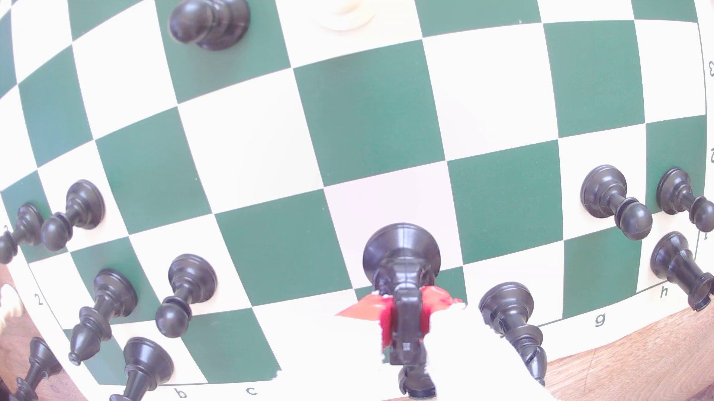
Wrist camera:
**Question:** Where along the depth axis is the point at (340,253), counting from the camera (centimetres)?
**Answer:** 14.3 centimetres

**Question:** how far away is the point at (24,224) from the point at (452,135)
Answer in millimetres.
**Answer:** 161 millimetres

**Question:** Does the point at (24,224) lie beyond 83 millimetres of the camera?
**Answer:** yes

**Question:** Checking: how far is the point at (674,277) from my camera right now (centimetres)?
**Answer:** 13.7 centimetres

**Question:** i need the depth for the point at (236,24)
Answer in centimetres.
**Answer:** 11.0 centimetres

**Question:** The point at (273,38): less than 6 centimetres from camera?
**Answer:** no

